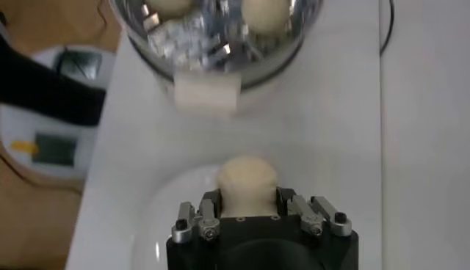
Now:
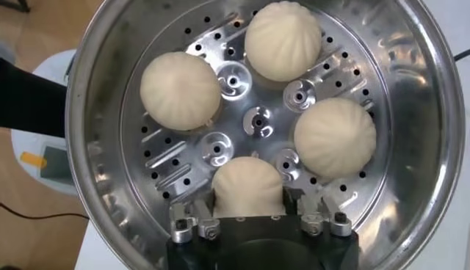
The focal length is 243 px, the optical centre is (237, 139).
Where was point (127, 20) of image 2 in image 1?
out of view
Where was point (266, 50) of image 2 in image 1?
out of view
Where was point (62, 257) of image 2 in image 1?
[56, 250]
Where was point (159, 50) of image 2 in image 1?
out of view
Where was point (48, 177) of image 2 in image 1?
[42, 162]
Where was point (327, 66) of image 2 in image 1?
out of view
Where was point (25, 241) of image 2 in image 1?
[15, 239]
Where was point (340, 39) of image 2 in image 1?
out of view
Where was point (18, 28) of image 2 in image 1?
out of view
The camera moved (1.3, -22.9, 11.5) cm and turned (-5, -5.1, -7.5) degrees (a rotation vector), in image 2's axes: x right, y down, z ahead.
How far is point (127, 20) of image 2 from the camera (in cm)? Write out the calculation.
Same point in image 1: out of view, so can't triangulate
Depth ~ 20.9 cm
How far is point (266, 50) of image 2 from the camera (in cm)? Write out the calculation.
Same point in image 1: out of view, so can't triangulate
Depth ~ 21.5 cm
